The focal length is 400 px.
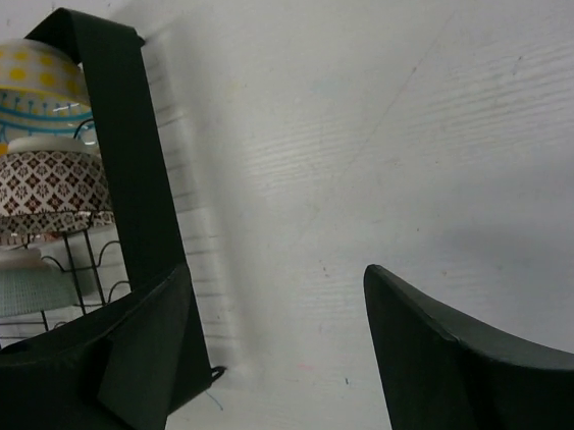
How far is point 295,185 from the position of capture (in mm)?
262

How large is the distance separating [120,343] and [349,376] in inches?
8.22

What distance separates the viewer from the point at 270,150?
26.9 centimetres

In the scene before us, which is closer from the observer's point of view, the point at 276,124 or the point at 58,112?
the point at 276,124

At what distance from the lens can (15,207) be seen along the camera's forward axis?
0.804ft

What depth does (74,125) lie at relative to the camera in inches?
13.68

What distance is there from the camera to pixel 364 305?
0.813ft

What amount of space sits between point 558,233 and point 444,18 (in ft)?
0.389

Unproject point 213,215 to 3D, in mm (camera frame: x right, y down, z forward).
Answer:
(-56, 0, 305)

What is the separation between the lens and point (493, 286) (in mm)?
207

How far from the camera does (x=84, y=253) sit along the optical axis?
0.392m

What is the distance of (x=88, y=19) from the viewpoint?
0.848 feet

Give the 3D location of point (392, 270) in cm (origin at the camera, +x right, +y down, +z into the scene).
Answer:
(6.1, 3.3, 23.5)

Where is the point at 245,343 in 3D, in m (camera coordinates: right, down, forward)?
(-0.032, 0.100, 0.307)

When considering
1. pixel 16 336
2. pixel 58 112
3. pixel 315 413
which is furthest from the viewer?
pixel 16 336

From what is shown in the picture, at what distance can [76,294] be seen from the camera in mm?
400

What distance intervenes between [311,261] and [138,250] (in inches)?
4.46

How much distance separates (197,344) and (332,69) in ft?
0.680

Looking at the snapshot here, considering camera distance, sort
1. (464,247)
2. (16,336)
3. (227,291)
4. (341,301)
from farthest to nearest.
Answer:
1. (16,336)
2. (227,291)
3. (341,301)
4. (464,247)

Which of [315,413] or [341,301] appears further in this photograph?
[315,413]

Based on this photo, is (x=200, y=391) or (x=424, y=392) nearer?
(x=424, y=392)

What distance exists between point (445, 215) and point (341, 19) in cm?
12.5

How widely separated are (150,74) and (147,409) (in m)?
0.283
